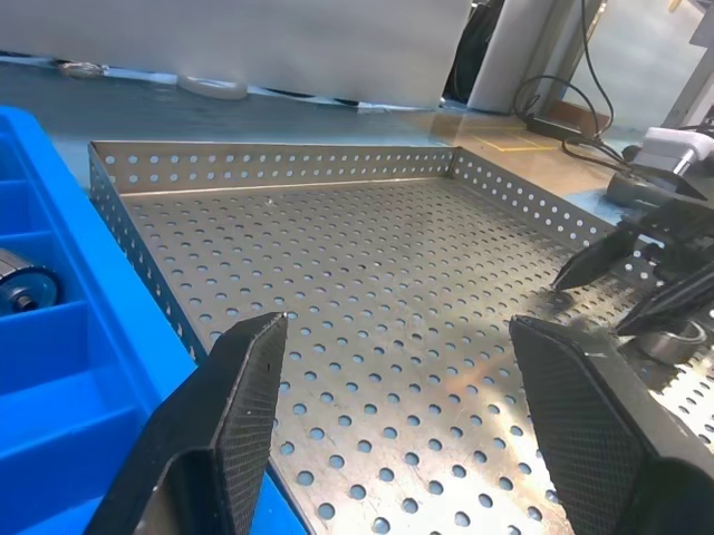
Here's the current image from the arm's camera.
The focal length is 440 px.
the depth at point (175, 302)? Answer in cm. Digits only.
18.6
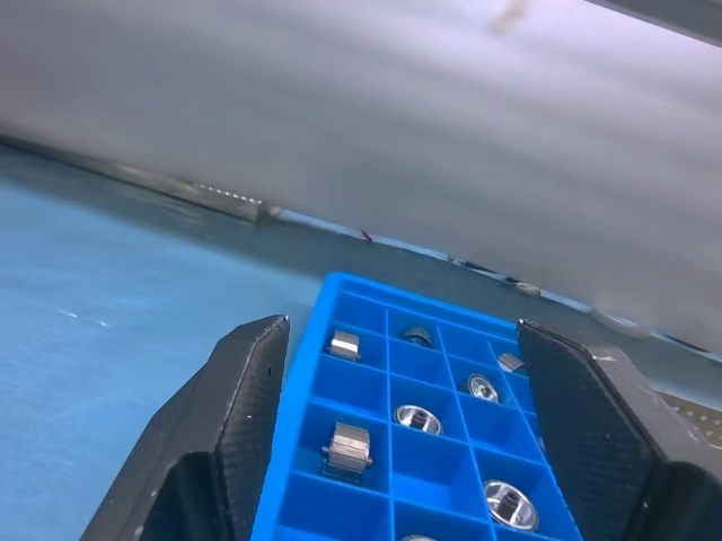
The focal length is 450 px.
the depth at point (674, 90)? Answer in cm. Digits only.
64.0
